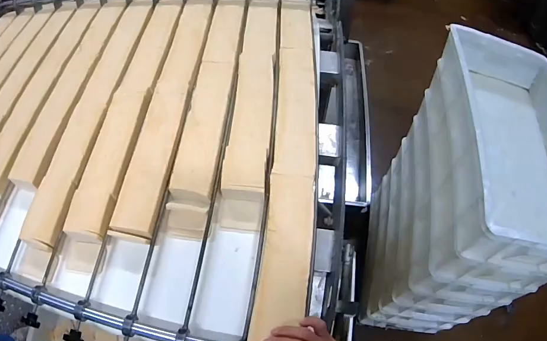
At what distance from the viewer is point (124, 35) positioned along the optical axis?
0.840 m

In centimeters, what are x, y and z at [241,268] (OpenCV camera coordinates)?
(-5.0, 16.6, 60.2)

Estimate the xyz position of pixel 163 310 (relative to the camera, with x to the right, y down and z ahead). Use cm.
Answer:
(-17.6, 23.9, 56.4)

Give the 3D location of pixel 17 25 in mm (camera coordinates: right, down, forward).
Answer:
(-811, -484, 904)

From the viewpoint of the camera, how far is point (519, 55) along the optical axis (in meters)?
0.964

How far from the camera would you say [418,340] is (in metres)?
1.630

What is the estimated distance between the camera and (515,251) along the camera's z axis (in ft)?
2.156

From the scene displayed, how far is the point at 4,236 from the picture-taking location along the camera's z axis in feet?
2.009

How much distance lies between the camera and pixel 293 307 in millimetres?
506

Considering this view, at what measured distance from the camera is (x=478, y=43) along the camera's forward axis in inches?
35.39

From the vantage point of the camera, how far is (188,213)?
63.0cm

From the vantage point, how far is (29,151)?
66.8 cm

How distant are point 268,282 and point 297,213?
0.129m
